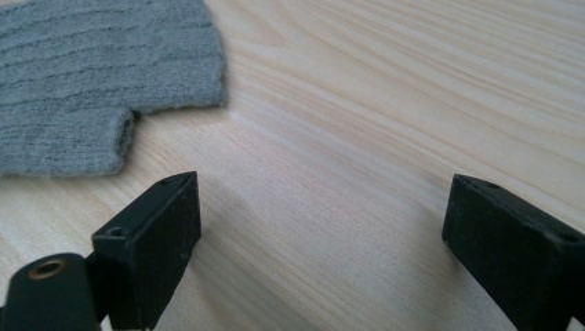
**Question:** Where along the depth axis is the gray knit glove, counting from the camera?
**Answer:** approximately 12.2 centimetres

